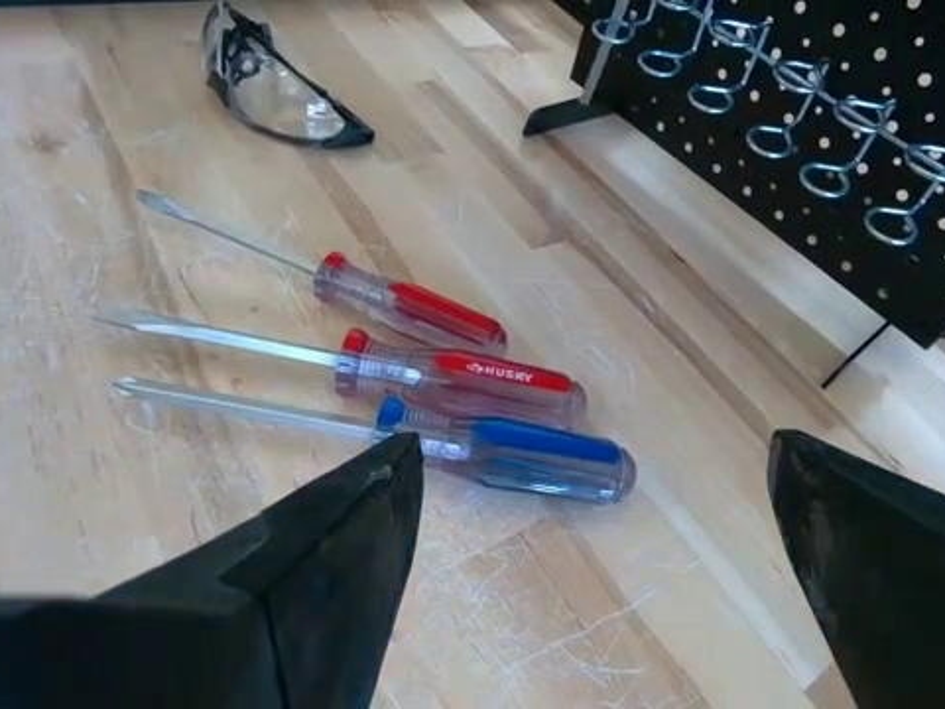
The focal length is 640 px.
Question: Using the usual image convention with the origin at the top-left corner, which has a greater row index: the silver shaft near (158, 203) or the blue screwdriver near (512, 453)?
Answer: the blue screwdriver

Question: If you rotated the image a full 360 degrees, which side of the silver shaft near (158, 203) would the red screwdriver near (412, 308) be on, left or right?
Answer: right

Question: Seen by the camera, which item is not farther right, the red screwdriver near (412, 308) or the silver shaft near (158, 203)?
Answer: the silver shaft

Question: Turn the image a quarter turn anticlockwise: which of the blue screwdriver near (512, 453) or the silver shaft near (158, 203) is then nearer the right-hand edge?
Answer: the blue screwdriver

